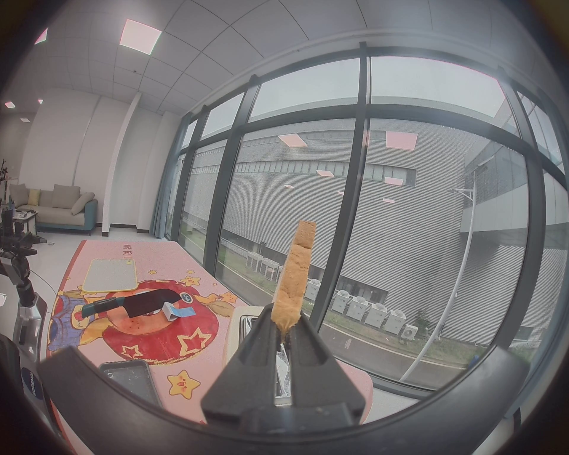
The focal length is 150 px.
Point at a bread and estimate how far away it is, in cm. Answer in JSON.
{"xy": [289, 294], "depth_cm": 7.4}
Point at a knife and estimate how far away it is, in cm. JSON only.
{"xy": [155, 302], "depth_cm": 31.1}
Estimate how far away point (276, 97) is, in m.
1.49
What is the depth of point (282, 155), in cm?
139.4
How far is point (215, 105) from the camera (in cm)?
227.7
